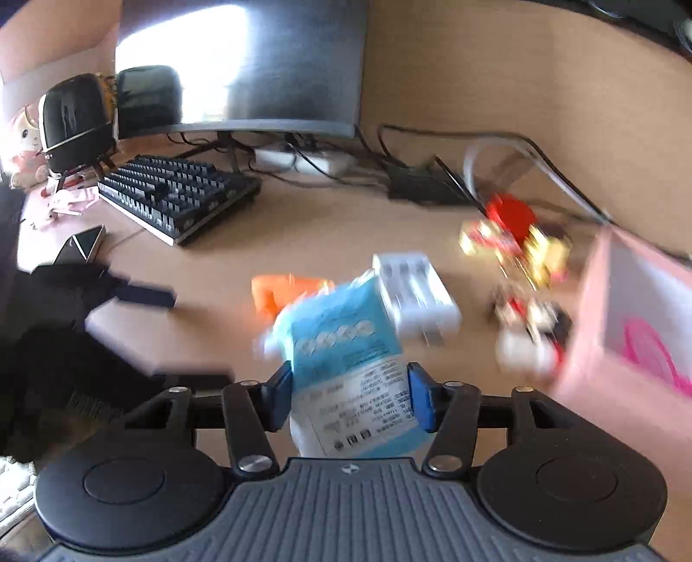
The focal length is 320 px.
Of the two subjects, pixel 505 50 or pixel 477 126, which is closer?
pixel 505 50

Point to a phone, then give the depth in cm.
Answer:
(82, 249), 31.0 cm

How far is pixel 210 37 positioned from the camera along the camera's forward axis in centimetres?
36.3

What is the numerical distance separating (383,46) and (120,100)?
66.9 cm

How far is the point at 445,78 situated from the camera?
1.140 feet

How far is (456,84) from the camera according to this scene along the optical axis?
1.134 ft

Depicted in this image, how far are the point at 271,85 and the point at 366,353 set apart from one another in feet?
1.26

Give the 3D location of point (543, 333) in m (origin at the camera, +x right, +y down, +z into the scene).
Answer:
(0.132, 0.030, 0.190)

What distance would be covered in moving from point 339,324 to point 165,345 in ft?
0.50

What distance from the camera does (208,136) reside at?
22.26 inches

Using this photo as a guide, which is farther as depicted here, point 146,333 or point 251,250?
point 251,250

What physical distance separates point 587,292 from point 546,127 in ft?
0.78

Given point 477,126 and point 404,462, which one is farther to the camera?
point 477,126

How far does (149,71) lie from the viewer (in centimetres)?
47.5

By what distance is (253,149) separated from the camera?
21.42 inches

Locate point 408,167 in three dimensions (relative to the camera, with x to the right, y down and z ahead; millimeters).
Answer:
(79, -166, 410)

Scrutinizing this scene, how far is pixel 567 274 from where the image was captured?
274mm

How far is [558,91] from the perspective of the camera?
0.27 meters
